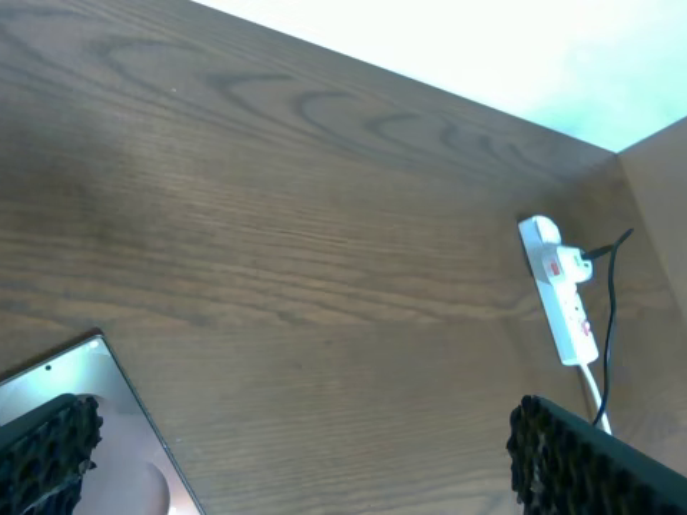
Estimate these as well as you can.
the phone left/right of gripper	left
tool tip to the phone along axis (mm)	133
